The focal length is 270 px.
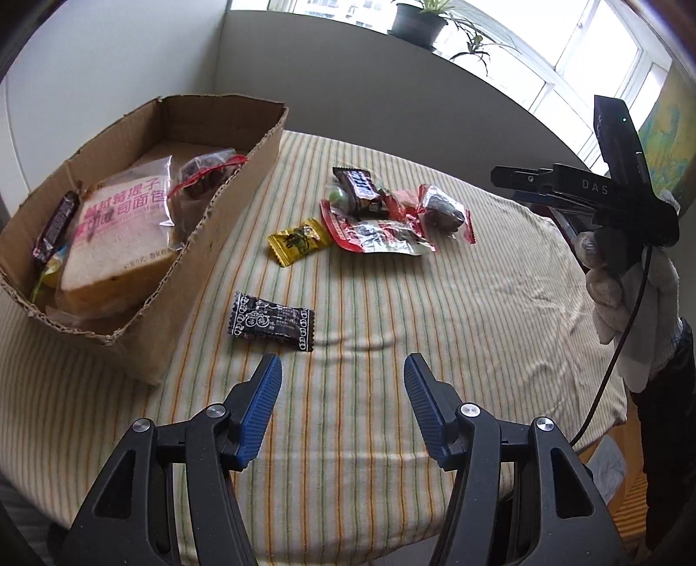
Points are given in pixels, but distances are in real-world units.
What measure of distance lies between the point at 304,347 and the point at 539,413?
0.215 metres

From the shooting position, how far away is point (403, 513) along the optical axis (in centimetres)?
11.2

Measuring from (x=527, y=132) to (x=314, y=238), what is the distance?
0.922 meters

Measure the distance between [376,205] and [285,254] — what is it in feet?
0.318

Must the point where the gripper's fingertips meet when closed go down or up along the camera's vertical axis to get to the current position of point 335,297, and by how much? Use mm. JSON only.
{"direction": "up", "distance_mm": 29}

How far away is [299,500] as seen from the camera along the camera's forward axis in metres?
0.106

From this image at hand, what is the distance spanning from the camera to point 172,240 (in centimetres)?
12.1

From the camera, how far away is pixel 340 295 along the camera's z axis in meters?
0.186

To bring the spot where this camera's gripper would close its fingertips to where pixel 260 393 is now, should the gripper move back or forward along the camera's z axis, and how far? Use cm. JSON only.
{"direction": "back", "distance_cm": 4.3}

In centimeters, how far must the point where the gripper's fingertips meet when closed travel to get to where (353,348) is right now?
3.6

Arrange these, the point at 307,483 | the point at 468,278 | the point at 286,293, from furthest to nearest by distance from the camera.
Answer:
the point at 468,278 → the point at 286,293 → the point at 307,483

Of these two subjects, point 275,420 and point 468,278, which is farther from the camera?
point 468,278

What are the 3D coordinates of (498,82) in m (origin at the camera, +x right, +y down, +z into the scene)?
(0.933, -1.233, 1.036)

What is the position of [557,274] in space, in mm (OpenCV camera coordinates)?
(350, -24, 332)

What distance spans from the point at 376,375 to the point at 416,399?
0.065 meters

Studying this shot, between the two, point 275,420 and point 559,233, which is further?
point 559,233

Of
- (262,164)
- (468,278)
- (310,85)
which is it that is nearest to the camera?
(262,164)

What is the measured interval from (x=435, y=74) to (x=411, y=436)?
0.808 meters

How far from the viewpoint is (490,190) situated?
0.856m

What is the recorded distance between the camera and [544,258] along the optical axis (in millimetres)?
337

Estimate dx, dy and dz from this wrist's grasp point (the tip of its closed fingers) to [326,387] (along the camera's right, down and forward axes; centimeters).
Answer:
(-0.9, 2.2, 1.6)

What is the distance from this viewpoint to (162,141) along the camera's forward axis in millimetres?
230

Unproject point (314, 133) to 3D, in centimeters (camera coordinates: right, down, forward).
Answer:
(-8.3, -45.5, 68.7)

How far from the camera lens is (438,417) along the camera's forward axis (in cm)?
7.3

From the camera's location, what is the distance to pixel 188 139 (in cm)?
23.7

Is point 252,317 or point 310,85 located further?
point 310,85

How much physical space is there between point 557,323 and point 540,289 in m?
0.052
